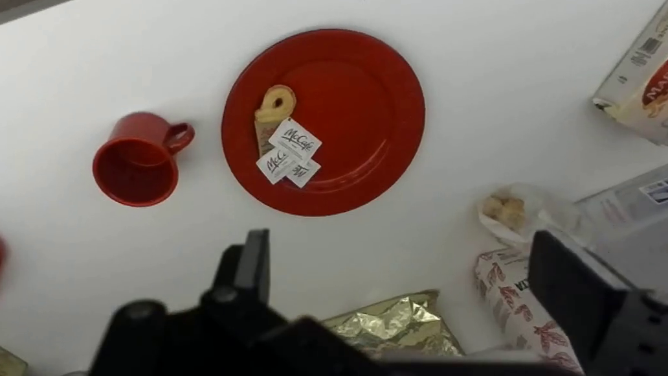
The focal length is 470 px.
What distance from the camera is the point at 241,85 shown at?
0.550 meters

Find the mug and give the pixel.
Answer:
(142, 153)

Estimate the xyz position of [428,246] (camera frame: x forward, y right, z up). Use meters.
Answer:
(0.743, 0.145, -0.091)

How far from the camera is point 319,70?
561mm

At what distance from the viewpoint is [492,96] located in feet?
2.048

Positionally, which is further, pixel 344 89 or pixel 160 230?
pixel 160 230

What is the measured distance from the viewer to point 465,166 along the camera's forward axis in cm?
67.5

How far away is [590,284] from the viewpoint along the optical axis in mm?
131

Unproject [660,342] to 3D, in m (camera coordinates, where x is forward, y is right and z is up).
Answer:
(0.097, 0.064, -0.031)

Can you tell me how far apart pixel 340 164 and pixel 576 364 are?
1.169 ft

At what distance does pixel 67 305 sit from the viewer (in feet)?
2.293

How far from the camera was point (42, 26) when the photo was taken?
0.491 metres

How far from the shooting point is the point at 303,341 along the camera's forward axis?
0.092m

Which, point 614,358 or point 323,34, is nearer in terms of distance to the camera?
point 614,358

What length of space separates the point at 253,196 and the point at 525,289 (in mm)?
379

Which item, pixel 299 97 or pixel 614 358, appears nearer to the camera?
pixel 614 358

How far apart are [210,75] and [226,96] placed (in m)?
0.032

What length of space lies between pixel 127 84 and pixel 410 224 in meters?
0.430
